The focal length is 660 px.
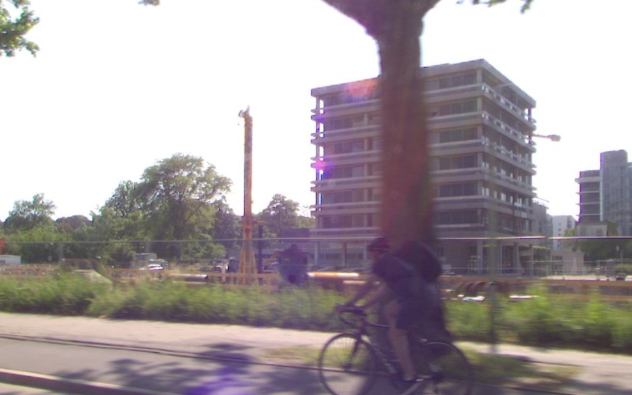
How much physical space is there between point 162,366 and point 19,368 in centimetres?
196

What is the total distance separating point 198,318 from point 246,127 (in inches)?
2116

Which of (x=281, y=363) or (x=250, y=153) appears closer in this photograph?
(x=281, y=363)

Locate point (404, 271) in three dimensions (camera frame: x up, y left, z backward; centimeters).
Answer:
(-70, -86, -647)

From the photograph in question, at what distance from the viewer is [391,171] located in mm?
8748

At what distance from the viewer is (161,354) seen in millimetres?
9710

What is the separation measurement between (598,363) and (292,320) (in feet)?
19.0

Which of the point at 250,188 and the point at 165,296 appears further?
the point at 250,188

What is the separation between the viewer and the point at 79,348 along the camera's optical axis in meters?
10.4

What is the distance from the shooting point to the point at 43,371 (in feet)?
27.9

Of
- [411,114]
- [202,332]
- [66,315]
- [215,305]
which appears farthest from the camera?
[66,315]

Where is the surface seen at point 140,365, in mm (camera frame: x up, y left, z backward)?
(-2238, 2441, -8898)

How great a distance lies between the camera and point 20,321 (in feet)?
47.6

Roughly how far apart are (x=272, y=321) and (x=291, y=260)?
10.9 m

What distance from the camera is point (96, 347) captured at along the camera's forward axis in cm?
1037

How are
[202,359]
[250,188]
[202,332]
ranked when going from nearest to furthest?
[202,359]
[202,332]
[250,188]

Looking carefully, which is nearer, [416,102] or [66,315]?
[416,102]

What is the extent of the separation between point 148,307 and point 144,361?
587 centimetres

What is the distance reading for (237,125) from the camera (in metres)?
68.6

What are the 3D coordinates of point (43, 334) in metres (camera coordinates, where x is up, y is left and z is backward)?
(-2.47, 5.14, -11.98)

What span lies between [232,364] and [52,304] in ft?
30.9

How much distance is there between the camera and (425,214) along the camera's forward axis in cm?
860

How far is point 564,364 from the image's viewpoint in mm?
8808
